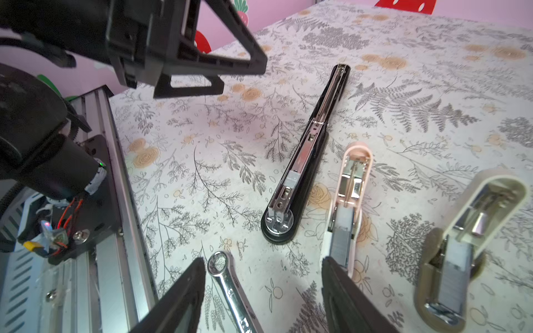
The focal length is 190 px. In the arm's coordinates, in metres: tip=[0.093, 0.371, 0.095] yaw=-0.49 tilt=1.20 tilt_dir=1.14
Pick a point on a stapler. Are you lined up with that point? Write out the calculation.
Stapler: pixel (443, 258)
Where the gripper would land if lowered straight down: (276, 296)
Offset right in the picture: about 0.129 m
Offset up in the picture: about 0.017 m
Picture right, in the arm's axes = (cos(yaw), sin(yaw)) = (cos(-0.49), sin(-0.49)) = (0.882, -0.471)
Picture up, in the arm's axes = (-sin(yaw), cos(yaw)) = (0.471, 0.882)
Move = offset right * picture right + offset up * picture up = 0.129 * (0.882, -0.471) + 0.017 * (0.471, 0.882) = (0.122, -0.046) m
New position = tip + move = (0.093, 0.371) + (0.122, -0.046) = (0.215, 0.325) m
Distance to move = sqrt(0.122^2 + (-0.046)^2) = 0.130 m
Lined up (within 0.02 m)? 0.130 >= 0.02, so no
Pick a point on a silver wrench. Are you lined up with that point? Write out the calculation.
Silver wrench: pixel (221, 269)
Where the gripper would land if lowered straight down: (276, 296)
Offset right in the picture: about -0.051 m
Offset up in the picture: about 0.021 m
Picture right, in the arm's axes = (cos(yaw), sin(yaw)) = (cos(-0.49), sin(-0.49)) = (0.882, -0.471)
Picture up, in the arm's axes = (-sin(yaw), cos(yaw)) = (0.471, 0.882)
Move = offset right * picture right + offset up * picture up = -0.051 * (0.882, -0.471) + 0.021 * (0.471, 0.882) = (-0.035, 0.043) m
New position = tip + move = (0.093, 0.371) + (-0.035, 0.043) = (0.058, 0.414) m
Distance to move = sqrt((-0.035)^2 + 0.043^2) = 0.055 m
Lined up (within 0.02 m)? 0.055 >= 0.02, so no
